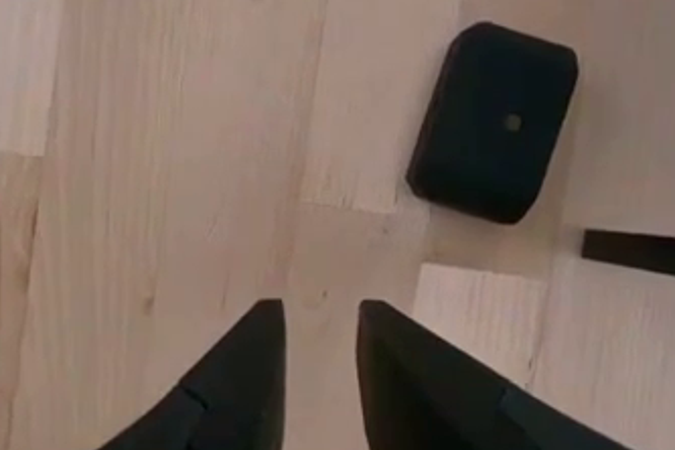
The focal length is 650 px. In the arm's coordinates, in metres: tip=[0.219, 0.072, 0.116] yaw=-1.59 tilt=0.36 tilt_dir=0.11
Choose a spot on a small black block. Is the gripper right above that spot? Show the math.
Small black block: at (491, 122)
Spot straight below the gripper: (308, 278)
Offset right in the picture ≈ 0.060 m
Offset up in the picture ≈ 0.053 m
Picture right, in the arm's axes = (cos(yaw), sin(yaw)) = (cos(-1.59), sin(-1.59)) = (-0.019, -1.000)
Picture up, in the arm's axes = (-sin(yaw), cos(yaw)) = (1.000, -0.019)
Move = offset right × picture right + offset up × picture up = 0.060 × (-0.019, -1.000) + 0.053 × (1.000, -0.019) = (0.052, -0.061) m
New position = tip + move = (0.219, 0.072) + (0.052, -0.061) = (0.271, 0.011) m
Distance to move = √(0.052² + (-0.061)²) = 0.080 m
Lined up (within 0.02 m)? 0.080 ≥ 0.02, so no
